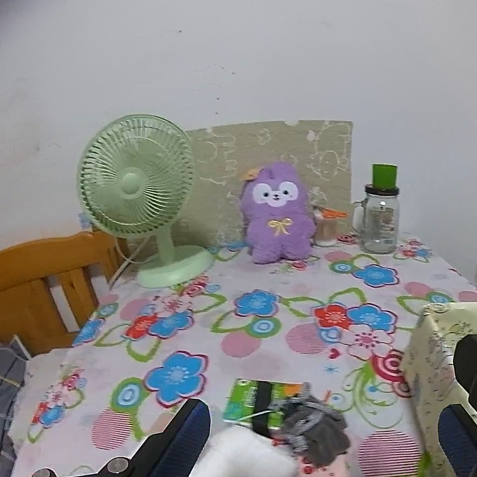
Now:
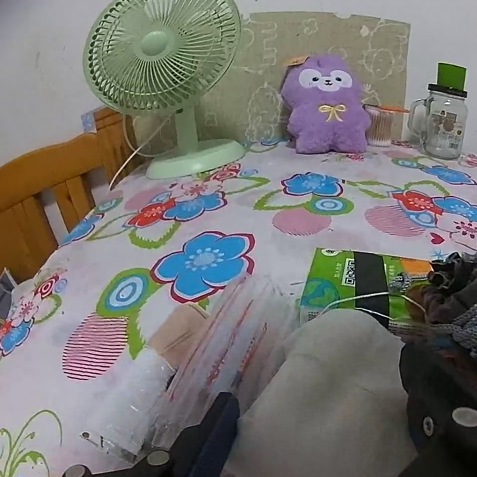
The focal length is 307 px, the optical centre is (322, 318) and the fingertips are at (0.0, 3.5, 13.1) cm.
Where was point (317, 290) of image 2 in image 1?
[231, 409]
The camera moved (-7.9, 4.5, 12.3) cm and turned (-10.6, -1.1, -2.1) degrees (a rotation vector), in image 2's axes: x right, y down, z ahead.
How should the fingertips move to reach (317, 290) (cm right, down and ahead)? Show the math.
Same point in image 1: (231, 409)
Lens distortion: too large to triangulate
Depth ≈ 16.2 cm
Right of the camera = (x - centre x) × depth / focal length = (317 - 322) × 16.2 / 307 = -0.3 cm
Down from the camera = (y - centre y) × depth / focal length = (290 - 318) × 16.2 / 307 = -1.5 cm
From the fingertips = (right, down, depth) - fingertips = (-0.3, -1.5, 16.2) - (0.0, 3.5, 13.1) = (-0.3, -5.0, 3.1) cm
Between the fingers? no
